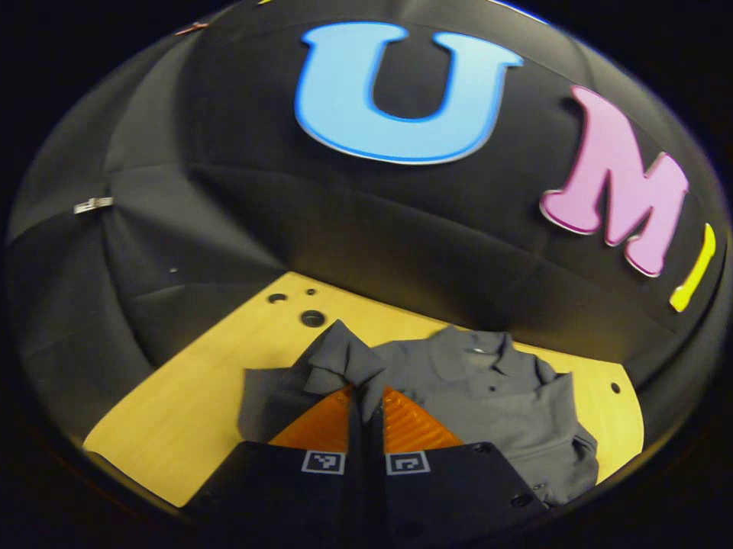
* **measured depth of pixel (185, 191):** 17 in
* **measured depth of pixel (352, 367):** 6 in
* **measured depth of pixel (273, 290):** 22 in
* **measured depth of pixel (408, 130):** 11 in
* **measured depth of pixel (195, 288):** 21 in
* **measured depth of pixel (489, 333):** 19 in
